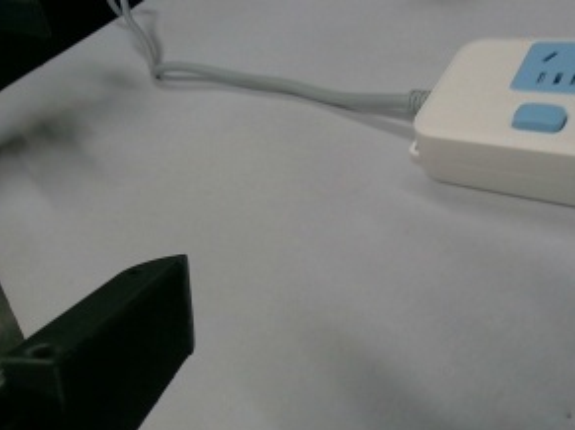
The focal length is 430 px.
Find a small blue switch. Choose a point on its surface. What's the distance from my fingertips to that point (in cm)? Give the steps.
Where the fingertips would meet: at (387, 261), depth ≈ 11.2 cm
Small blue switch: at (538, 117), depth ≈ 15.8 cm
Ahead = object depth − fingertip depth = 15.8 − 11.2 = 4.6 cm
Right of the fingertips ≈ 6.0 cm
Down from the fingertips ≈ -5.1 cm
Straight-line distance = √(ahead² + right² + down²) = √(4.6² + 6.0² + (-5.1)²) = 9.1 cm
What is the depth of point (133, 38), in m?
0.452
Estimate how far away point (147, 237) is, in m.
0.240
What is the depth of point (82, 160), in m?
0.320
